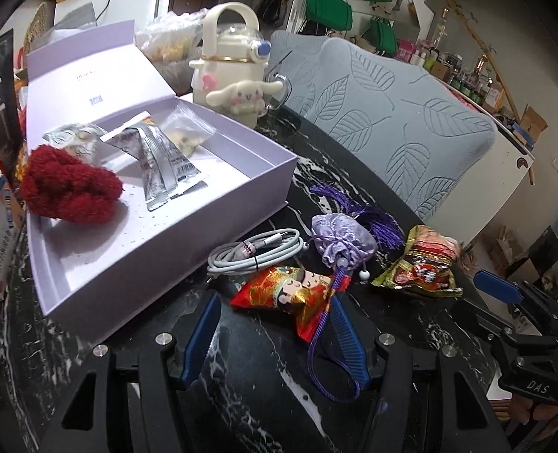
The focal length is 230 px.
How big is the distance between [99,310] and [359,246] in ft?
0.612

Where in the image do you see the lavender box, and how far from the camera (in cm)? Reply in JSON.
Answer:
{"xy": [155, 221], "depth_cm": 18.2}

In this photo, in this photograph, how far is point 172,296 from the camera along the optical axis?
14.7 centimetres

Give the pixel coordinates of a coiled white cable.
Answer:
(252, 255)

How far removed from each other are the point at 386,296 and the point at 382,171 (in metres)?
0.312

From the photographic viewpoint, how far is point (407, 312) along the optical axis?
177mm

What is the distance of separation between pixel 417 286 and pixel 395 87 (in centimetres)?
44.0

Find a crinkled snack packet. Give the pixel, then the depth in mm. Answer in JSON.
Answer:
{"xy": [422, 266], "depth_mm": 165}

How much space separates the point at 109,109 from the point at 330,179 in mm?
307

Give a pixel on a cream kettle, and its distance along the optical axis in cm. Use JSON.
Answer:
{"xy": [233, 69], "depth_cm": 21.5}

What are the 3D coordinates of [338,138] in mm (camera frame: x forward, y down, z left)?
(470, -198, -133)

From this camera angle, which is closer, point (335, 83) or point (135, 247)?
point (135, 247)

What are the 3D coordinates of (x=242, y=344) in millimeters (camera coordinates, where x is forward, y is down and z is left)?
(137, 79, 24)

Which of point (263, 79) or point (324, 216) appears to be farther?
point (263, 79)

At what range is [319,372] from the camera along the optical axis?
0.132 m

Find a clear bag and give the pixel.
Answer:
(188, 132)

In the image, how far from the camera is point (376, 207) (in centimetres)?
27.0

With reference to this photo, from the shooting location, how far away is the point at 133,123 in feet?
0.648

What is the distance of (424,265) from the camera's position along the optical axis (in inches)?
6.47

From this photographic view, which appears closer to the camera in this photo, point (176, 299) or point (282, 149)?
point (176, 299)

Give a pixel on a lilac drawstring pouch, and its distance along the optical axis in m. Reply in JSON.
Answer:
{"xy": [340, 244], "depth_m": 0.166}

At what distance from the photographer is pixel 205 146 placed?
269 millimetres

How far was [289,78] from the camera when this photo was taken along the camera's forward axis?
72.2cm
